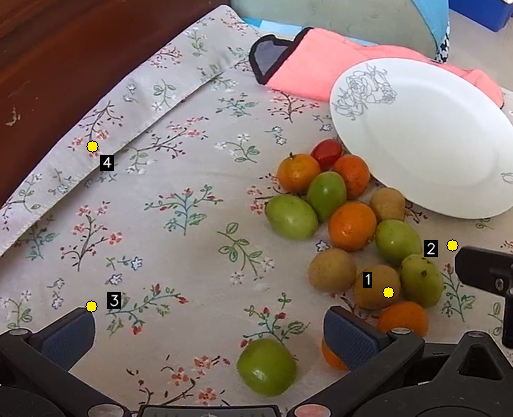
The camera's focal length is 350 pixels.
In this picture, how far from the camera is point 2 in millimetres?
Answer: About 234 mm.
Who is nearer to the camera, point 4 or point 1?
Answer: Point 1.
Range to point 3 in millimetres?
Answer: About 213 mm.
